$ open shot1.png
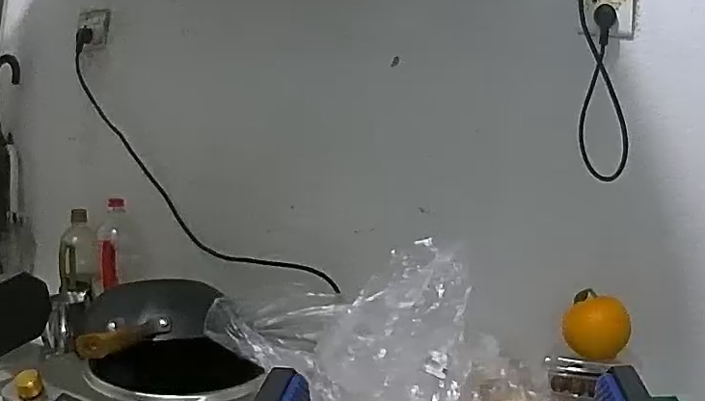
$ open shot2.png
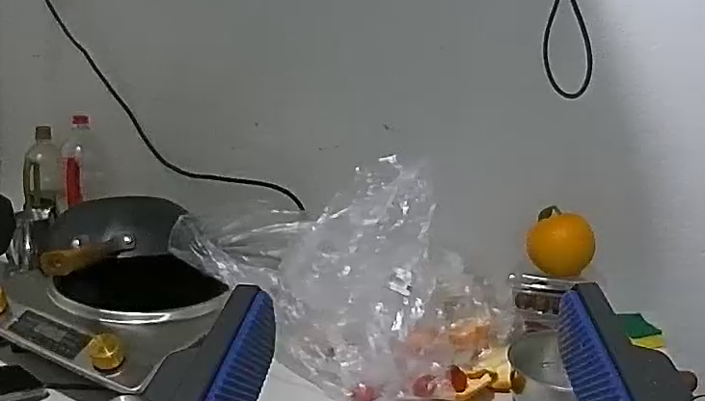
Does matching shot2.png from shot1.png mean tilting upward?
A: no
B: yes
A: no
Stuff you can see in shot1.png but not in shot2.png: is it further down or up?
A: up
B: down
A: up
